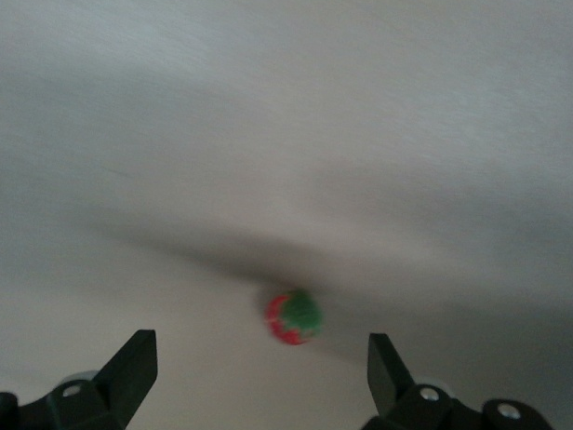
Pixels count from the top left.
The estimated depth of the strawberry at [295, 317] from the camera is 206 mm.
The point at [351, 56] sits 186 mm from the camera.
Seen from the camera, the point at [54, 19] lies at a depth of 194 mm.
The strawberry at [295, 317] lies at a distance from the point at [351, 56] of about 145 mm.
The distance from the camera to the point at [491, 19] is 176 mm.
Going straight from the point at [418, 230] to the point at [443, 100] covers 71 mm.
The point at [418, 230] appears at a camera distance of 206 mm.
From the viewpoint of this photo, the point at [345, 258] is 214 mm away.
